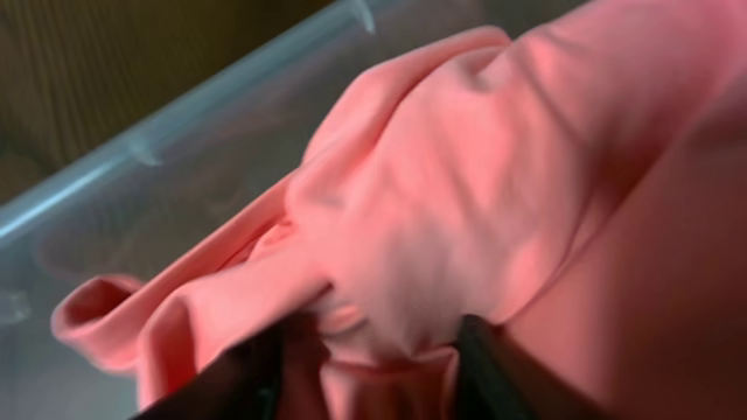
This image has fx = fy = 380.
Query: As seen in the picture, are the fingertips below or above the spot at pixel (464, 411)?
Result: above
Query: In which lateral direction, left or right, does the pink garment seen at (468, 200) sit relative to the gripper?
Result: right
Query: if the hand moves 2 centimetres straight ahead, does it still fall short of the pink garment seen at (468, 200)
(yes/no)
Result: no
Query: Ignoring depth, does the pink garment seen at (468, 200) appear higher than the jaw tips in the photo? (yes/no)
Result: yes
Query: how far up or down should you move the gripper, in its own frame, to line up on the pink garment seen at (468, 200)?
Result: up 3.7 centimetres
